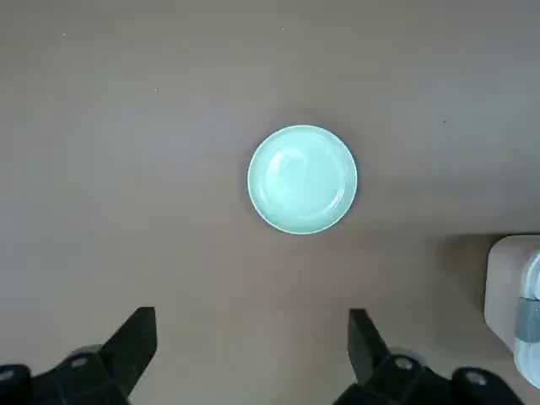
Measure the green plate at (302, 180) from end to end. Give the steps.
Actual span ≈ 19.9 cm
Endpoints: (263, 218), (340, 141)
Span in the image = √((340 − 263)² + (218 − 141)²) = 109 px
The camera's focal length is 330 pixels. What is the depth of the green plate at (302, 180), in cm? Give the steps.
Distance from the camera = focal length × actual span / span in the image = 330 × 19.9 / 109 = 60.2 cm
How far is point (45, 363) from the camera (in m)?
0.714
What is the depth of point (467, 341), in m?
0.645
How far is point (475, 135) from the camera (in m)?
0.590
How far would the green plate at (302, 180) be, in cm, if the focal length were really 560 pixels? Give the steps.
Distance from the camera = focal length × actual span / span in the image = 560 × 19.9 / 109 = 102.2 cm
